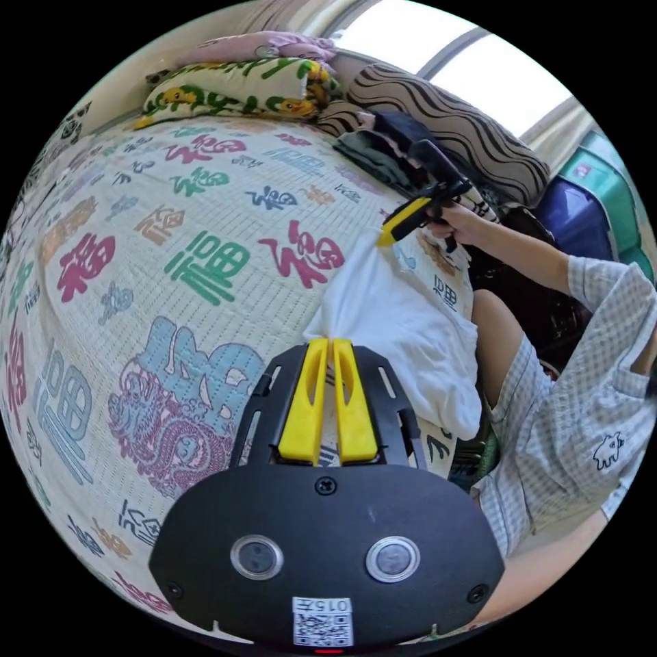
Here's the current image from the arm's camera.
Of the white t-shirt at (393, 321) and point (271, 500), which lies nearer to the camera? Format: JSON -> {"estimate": "point (271, 500)"}
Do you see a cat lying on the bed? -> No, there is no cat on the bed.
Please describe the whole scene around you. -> I'm looking over a bed with a pale cover printed with colorful Chinese characters, and a white garment is spread near its edge. A person in light checked clothes sits or crouches at the right holding a black and yellow gripper. Folded bedding lies at the far end, and bright light comes through a window beyond it.
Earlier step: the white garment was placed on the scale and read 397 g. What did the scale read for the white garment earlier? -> 397 g
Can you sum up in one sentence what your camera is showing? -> A person in checked clothing is using a hand-held gripper with yellow jaws on a white cloth item lying on a bed, with my own gripper in the foreground.
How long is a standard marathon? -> About 42.2 kilometers
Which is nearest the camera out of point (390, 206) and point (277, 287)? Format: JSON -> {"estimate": "point (277, 287)"}
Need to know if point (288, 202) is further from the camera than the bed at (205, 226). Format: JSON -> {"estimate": true}
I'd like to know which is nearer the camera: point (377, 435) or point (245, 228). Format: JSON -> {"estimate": "point (377, 435)"}
